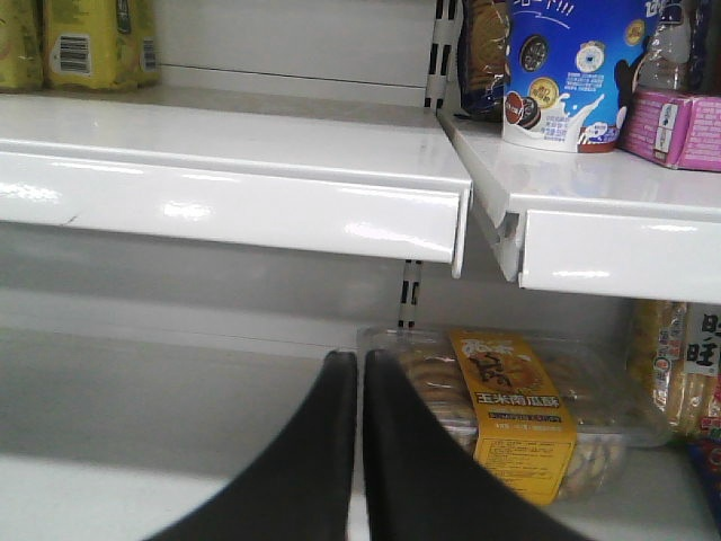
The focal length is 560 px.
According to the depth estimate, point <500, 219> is 21.3 cm from the camera.
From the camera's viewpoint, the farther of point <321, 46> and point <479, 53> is point <321, 46>.
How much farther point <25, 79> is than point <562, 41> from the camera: 10.9 cm.
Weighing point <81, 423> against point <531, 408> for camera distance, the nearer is point <531, 408>.
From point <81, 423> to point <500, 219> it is 47.2 cm.
